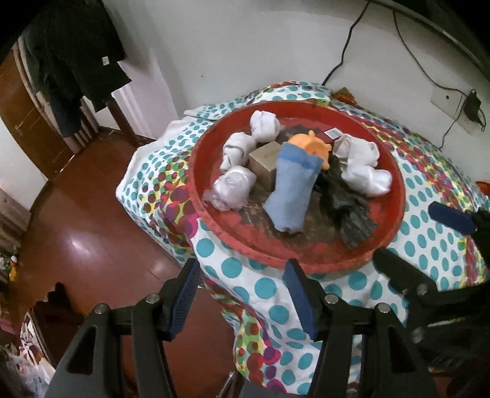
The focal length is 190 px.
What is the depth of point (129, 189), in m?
0.470
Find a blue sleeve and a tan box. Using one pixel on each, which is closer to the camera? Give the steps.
Blue sleeve: at (292, 190), depth ~ 19.1 cm
Tan box: at (265, 159), depth ~ 23.2 cm
Compare the depths: 19.1 < 23.2
Closer to the camera: blue sleeve
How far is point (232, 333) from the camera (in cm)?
66.8
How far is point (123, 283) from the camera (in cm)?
80.6
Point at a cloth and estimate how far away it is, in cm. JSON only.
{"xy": [269, 288], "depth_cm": 19.4}
